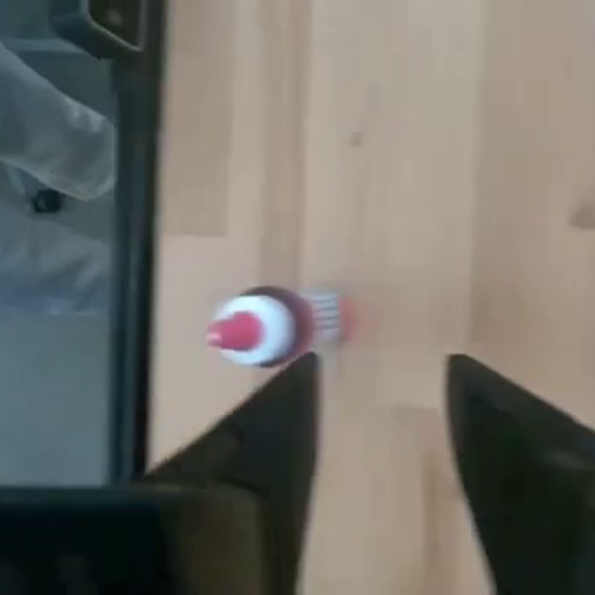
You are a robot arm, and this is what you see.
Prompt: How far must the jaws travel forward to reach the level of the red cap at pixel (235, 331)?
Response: 8.4 cm

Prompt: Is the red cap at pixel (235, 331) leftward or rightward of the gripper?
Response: left

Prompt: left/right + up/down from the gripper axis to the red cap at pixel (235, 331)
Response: left 4.8 cm, then down 2.6 cm

